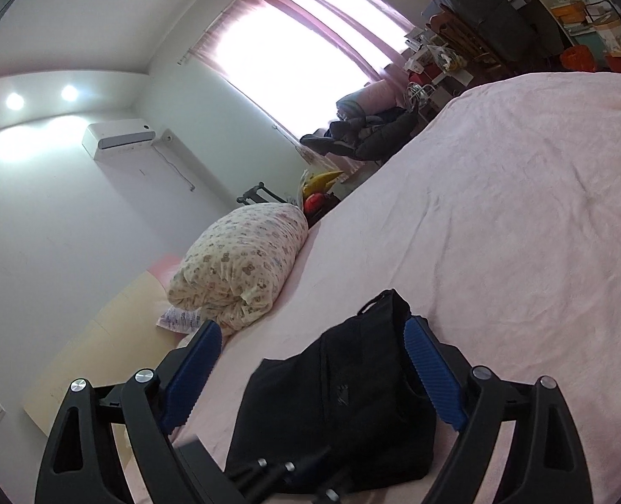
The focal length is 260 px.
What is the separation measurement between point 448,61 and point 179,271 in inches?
86.08

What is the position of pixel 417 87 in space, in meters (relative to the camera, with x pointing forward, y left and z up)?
(1.682, -0.861, 1.331)

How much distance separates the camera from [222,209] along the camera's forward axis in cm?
270.7

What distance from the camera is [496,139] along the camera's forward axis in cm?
44.5

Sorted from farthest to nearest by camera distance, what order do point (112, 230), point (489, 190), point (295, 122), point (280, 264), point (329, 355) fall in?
point (295, 122)
point (112, 230)
point (280, 264)
point (489, 190)
point (329, 355)

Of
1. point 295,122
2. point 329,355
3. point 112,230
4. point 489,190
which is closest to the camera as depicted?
point 329,355

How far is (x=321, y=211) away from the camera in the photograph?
6.376 ft

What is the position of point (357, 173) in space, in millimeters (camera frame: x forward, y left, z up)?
(2239, -417, 695)

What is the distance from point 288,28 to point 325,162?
1.467 metres

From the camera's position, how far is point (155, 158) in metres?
2.329

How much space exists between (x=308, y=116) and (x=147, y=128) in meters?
1.751

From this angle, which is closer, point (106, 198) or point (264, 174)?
point (106, 198)

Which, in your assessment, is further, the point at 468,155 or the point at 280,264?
the point at 280,264

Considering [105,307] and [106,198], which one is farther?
[106,198]

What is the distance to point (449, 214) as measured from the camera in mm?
436

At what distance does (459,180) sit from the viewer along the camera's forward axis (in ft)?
1.586

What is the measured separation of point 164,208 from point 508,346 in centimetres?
243.0

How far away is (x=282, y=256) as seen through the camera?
100.8 cm

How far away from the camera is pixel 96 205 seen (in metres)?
1.456

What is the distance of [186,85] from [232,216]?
2.262 metres

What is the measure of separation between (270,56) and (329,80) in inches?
25.70

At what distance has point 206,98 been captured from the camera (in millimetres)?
2315

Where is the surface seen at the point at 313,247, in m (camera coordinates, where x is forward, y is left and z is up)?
(1.083, -0.012, 0.018)
